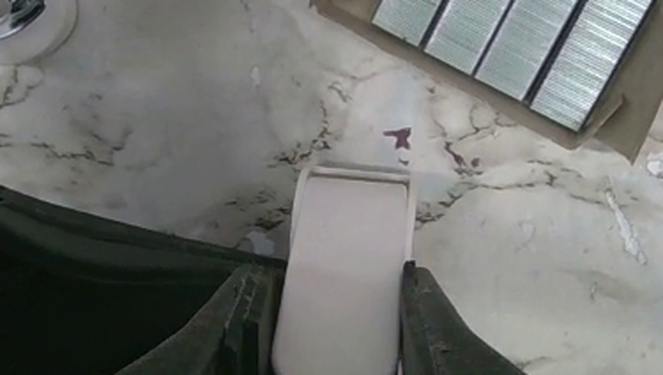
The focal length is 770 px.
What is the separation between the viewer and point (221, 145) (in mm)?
196

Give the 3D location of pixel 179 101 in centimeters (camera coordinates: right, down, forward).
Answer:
(-3.8, -2.2, 19.5)

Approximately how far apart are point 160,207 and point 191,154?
0.02 meters

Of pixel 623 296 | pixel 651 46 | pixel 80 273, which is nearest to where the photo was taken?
pixel 80 273

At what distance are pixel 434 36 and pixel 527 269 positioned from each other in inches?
2.46

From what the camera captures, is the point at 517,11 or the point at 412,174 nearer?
the point at 517,11

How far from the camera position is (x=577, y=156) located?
0.587 ft

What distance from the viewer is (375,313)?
137 mm

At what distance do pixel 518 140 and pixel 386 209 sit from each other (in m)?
0.05

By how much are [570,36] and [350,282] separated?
74mm

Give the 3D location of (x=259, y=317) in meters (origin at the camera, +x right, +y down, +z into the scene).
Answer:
(-0.011, 0.020, 0.117)

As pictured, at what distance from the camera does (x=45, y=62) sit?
0.20 meters

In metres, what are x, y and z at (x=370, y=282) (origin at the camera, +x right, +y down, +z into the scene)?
(0.007, 0.017, 0.141)

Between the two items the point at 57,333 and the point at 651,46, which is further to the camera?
the point at 651,46

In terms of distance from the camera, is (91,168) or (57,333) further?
(91,168)

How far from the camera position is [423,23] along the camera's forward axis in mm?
171

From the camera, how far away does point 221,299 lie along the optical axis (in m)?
0.12

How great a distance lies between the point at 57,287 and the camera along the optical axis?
135 millimetres

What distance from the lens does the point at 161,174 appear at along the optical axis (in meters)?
0.20

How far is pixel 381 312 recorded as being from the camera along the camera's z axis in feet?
0.45

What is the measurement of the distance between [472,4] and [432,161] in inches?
1.55

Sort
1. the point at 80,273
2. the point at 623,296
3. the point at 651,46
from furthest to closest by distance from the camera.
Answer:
the point at 623,296 > the point at 651,46 > the point at 80,273
